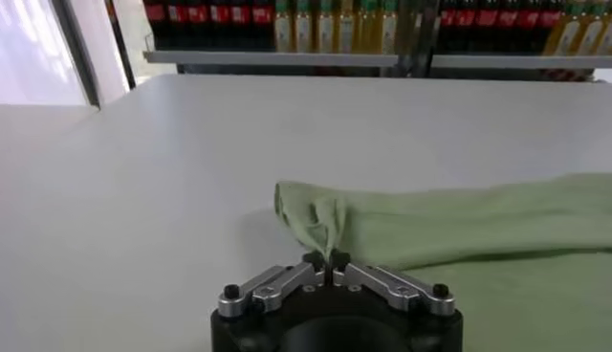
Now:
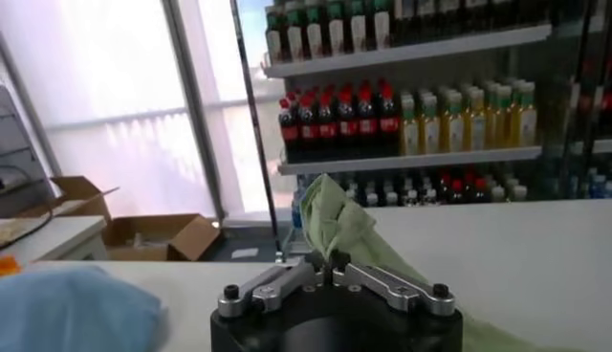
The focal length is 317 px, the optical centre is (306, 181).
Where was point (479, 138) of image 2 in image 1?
[347, 40]
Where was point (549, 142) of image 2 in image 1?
[403, 51]
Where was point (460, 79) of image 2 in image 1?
out of view
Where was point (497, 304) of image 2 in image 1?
[255, 134]
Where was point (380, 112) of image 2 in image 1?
[252, 1]
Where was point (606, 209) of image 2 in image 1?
[393, 84]
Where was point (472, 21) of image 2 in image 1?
out of view
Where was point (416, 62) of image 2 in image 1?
out of view
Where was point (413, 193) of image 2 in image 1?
hidden
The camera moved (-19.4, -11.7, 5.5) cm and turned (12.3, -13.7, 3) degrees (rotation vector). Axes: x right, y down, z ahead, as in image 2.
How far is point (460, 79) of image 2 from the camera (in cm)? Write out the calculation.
In image 1: out of view, so can't triangulate
Estimated depth ≈ 128.0 cm
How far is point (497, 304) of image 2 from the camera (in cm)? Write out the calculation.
In image 1: (255, 134)
Lens distortion: small
Without the rotation = (255, 134) rotated by (-12.3, 13.7, -3) degrees = (331, 204)
Disparity in x = 331 - 497 = -166 px
Pixels from centre = 331 - 306 = 25 px
Depth = (focal length · move right - pixels from centre · move ahead) / disparity = (317 · (-19.4) - 25 · 5.5) / (-166) = (-6149.8 - 137.5) / (-166) = -6287.3 / (-166) = 37.9 cm
